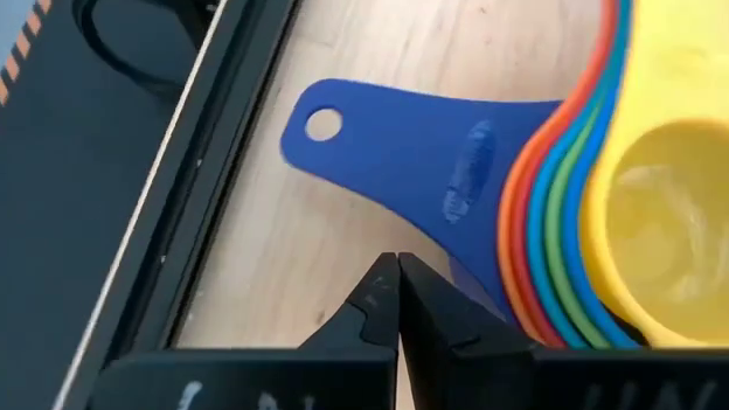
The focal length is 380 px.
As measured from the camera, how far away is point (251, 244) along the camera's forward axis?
126 mm

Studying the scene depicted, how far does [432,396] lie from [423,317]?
0.015 meters

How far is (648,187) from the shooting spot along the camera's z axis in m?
0.089

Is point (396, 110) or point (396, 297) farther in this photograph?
point (396, 110)

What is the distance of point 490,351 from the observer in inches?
2.24

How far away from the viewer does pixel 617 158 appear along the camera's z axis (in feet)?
0.256

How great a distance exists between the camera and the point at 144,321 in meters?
0.107

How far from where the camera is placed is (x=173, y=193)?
114mm

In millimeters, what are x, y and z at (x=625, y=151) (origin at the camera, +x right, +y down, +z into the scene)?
(54, -11, 78)

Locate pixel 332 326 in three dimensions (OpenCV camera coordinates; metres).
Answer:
(-0.006, 0.021, 0.065)

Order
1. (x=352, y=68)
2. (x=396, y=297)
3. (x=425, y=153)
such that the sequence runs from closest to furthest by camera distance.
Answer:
(x=396, y=297)
(x=425, y=153)
(x=352, y=68)

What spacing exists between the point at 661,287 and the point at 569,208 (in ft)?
0.105

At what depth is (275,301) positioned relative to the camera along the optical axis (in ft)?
0.407

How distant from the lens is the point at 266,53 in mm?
126

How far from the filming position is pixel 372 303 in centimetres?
7.3

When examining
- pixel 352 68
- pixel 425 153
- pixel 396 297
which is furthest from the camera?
pixel 352 68

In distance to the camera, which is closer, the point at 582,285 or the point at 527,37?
the point at 582,285

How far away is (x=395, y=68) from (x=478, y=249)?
79 millimetres

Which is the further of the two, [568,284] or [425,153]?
[425,153]

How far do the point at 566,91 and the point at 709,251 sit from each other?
8.1cm

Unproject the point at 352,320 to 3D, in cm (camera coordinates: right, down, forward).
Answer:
(-0.2, 2.0, 6.6)

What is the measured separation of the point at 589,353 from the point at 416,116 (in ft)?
0.272
